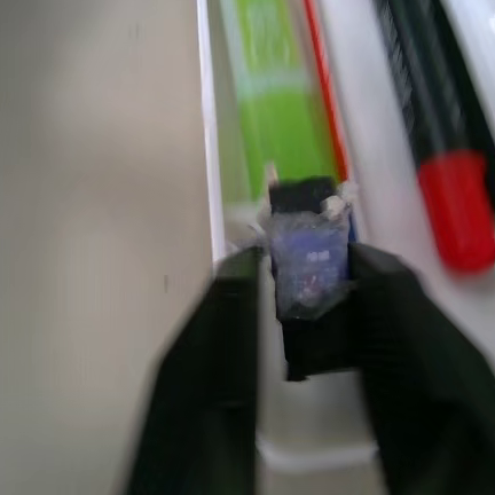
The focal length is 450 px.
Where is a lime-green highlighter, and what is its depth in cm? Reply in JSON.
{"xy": [280, 111], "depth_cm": 12.5}
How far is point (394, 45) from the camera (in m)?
0.14
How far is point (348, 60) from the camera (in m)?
0.15
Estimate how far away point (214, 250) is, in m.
0.12
